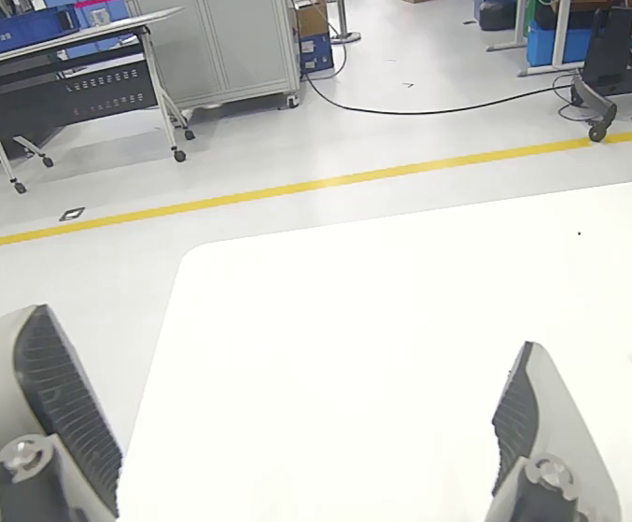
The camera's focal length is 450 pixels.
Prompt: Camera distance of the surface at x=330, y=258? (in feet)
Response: about 1.5 feet

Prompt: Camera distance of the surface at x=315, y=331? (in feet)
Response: about 1.3 feet

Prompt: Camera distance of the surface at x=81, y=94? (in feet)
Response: about 8.6 feet

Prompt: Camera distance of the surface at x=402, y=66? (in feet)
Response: about 11.0 feet

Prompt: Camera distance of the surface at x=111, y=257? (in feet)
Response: about 6.3 feet

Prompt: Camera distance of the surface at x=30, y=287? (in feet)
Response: about 6.1 feet

